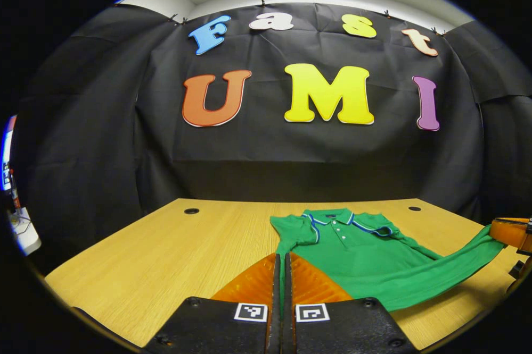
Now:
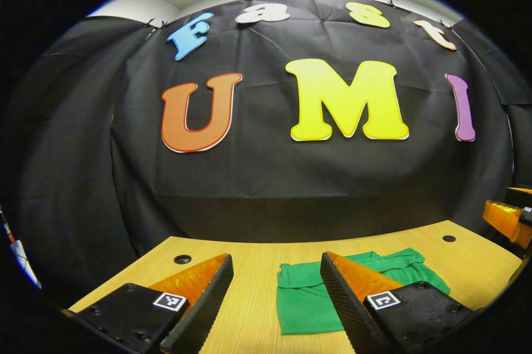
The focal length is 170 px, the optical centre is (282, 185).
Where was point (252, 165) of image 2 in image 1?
[255, 136]
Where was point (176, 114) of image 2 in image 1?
[196, 97]
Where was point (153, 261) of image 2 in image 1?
[164, 213]
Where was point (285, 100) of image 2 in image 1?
[283, 92]
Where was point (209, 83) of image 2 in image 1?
[224, 76]
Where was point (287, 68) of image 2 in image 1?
[286, 69]
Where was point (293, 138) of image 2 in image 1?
[286, 119]
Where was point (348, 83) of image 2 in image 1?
[330, 82]
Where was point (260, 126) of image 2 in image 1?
[262, 110]
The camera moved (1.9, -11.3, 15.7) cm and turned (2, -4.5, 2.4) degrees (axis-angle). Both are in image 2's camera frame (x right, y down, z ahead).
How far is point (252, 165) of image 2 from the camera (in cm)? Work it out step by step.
Same point in image 1: (255, 136)
Lens distortion: too large to triangulate
Depth ~ 43.5 cm
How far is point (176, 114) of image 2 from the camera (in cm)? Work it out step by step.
Same point in image 1: (196, 97)
Lens distortion: too large to triangulate
Depth ~ 42.2 cm
